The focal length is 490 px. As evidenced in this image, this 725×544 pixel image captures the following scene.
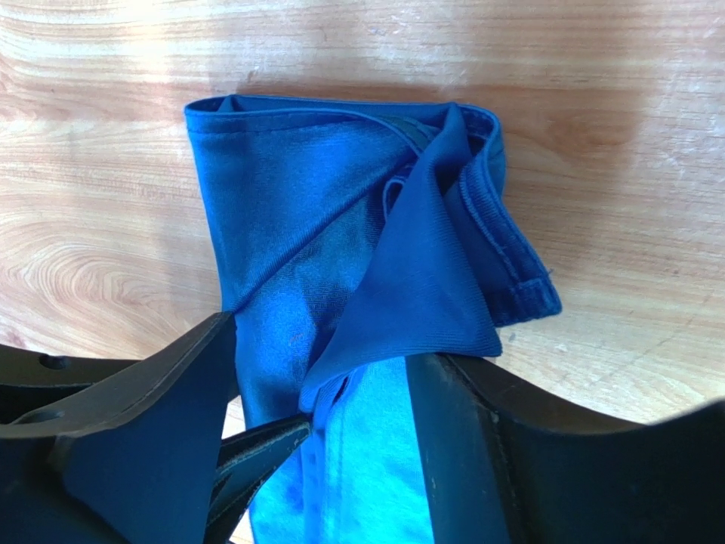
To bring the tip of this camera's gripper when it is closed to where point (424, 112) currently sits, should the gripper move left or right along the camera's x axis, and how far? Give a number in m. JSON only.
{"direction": "right", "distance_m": 0.030}

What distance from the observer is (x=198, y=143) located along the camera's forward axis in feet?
0.499

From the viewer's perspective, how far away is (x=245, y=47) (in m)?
0.145

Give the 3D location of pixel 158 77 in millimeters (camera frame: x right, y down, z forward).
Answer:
(-70, -67, 161)

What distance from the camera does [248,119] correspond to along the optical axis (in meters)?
0.145

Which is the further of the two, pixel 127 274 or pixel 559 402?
pixel 127 274

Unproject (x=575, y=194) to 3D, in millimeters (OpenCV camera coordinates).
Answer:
(55, -20, 131)

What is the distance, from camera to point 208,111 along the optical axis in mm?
151

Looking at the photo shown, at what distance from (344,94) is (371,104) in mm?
10

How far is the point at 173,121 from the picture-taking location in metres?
0.167

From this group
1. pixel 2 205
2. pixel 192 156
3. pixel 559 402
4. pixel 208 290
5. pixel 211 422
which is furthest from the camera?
pixel 2 205

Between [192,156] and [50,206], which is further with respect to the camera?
[50,206]

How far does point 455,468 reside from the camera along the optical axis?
95 mm

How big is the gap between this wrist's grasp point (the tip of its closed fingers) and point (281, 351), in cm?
3.2

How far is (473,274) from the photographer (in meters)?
0.123

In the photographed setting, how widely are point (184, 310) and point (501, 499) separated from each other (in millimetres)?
173

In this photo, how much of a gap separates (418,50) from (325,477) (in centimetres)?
15.1

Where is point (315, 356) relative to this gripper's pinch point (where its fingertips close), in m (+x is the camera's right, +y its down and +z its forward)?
(-0.003, 0.013, 0.020)

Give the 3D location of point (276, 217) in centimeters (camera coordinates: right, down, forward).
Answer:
(-2.8, -1.8, 15.7)

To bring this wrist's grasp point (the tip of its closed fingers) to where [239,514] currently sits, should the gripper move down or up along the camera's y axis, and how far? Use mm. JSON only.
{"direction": "down", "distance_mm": 73}

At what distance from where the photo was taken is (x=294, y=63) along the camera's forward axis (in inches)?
5.58

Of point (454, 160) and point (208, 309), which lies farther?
point (208, 309)

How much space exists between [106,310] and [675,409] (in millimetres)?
238

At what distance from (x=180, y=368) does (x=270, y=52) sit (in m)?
0.097

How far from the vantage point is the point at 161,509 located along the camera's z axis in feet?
0.265

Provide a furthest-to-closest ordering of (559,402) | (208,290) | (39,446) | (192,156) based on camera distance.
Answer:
(208,290), (192,156), (559,402), (39,446)

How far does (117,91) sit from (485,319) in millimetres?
151
